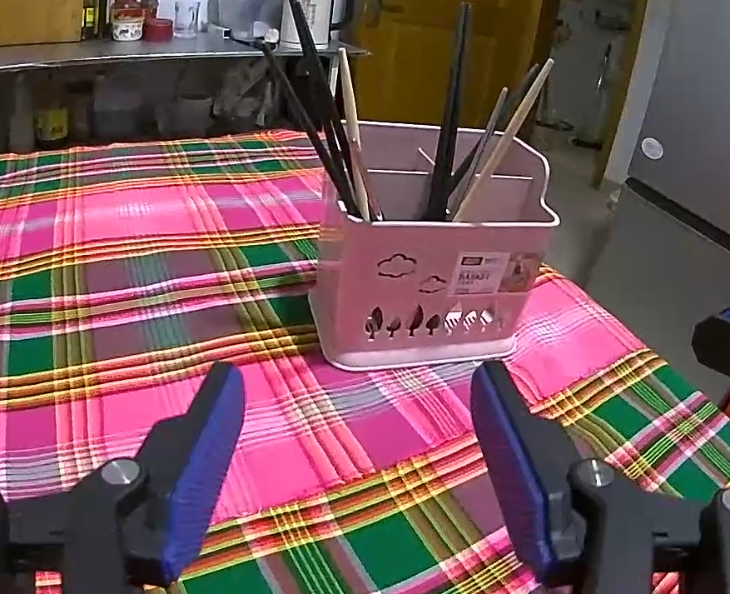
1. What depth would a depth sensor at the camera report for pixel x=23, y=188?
approx. 47.3 cm
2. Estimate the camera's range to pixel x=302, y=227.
approx. 48.8 cm
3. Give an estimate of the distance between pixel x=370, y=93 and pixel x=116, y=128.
approx. 85.0 cm
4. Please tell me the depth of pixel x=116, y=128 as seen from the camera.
approx. 142.3 cm
